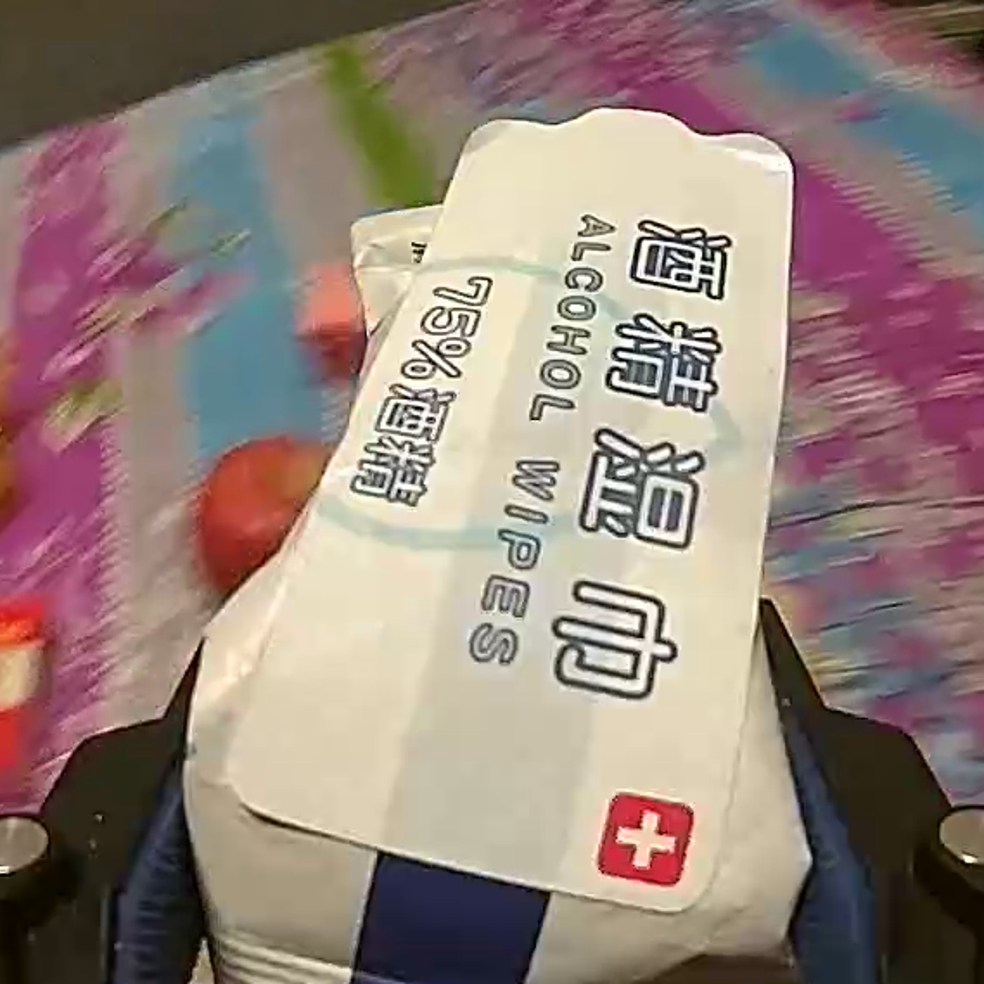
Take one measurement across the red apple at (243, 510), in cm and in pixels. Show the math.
Physical span: about 6.4 cm
Endpoints: (206, 573), (288, 437)
Span in the image = sqrt((288 - 206)^2 + (573 - 437)^2) = 159 px
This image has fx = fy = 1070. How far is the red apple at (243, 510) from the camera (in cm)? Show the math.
Depth = focal length * physical span / span in the image = 1070 * 6.4 / 159 = 43.1 cm
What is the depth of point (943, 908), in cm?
7.1
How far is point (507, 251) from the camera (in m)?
0.123
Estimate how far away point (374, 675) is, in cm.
9.0
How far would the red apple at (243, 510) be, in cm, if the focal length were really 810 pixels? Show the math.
Depth = focal length * physical span / span in the image = 810 * 6.4 / 159 = 32.6 cm
